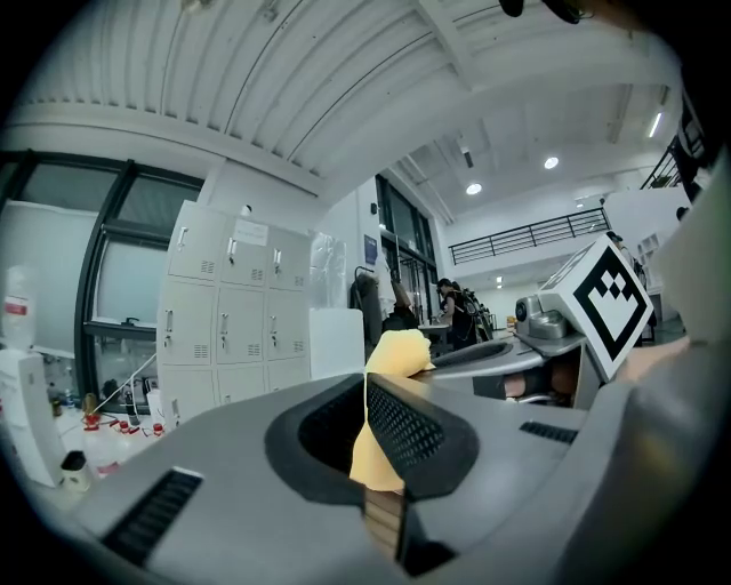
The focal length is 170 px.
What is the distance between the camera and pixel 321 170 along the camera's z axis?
6.059 feet

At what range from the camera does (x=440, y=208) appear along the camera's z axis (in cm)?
570.9

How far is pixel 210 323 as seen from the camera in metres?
0.752

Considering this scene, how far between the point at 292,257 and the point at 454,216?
6.965 metres

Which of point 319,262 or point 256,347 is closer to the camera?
point 256,347

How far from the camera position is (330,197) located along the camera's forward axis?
6.854ft

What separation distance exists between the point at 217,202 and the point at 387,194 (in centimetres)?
377.5

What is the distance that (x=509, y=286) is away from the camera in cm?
511.7

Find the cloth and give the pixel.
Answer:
(371, 447)

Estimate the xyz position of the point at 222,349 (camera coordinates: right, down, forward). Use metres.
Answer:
(-0.792, 0.331, 0.774)

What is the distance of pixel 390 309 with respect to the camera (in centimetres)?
187.6

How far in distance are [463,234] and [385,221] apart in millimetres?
3968

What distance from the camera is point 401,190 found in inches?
180.40

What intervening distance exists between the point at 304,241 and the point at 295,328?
2.181ft

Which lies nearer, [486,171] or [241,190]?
[241,190]

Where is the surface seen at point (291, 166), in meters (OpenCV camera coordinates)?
(-0.851, -1.445, 1.682)

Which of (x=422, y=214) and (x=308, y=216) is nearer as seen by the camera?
(x=308, y=216)

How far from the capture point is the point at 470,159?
3529 millimetres
